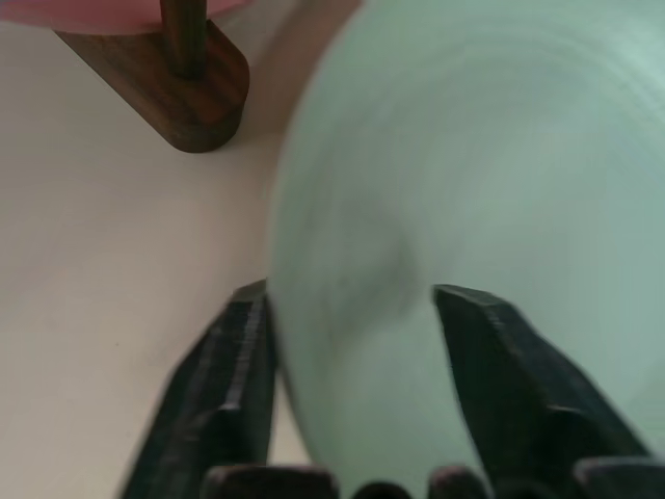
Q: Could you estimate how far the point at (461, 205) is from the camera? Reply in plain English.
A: I'd say 11.7 cm.
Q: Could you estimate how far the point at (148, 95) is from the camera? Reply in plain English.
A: I'd say 10.3 cm.
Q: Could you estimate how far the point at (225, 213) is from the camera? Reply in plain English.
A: I'd say 11.1 cm.
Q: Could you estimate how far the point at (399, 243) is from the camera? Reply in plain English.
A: I'd say 11.1 cm.
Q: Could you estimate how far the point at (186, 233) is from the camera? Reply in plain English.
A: I'd say 11.0 cm.
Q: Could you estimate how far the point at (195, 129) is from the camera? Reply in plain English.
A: I'd say 10.5 cm.
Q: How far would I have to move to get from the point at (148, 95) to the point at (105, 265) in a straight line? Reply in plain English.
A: 4.5 cm
